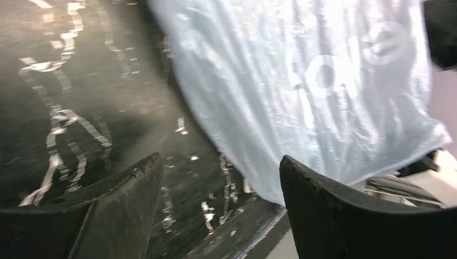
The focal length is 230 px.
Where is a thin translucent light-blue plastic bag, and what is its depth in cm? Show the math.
Location: (302, 73)
Endpoints: (190, 108), (428, 57)
Span in pixels = sqrt((428 - 190)^2 + (108 - 57)^2) = 243 px
Real span ≈ 23.1 cm
Depth = focal length * real span / span in pixels = 230 * 23.1 / 243 = 21.9 cm
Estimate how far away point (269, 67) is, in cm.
18.9
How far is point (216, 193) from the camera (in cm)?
25.5
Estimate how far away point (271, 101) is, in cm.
19.6
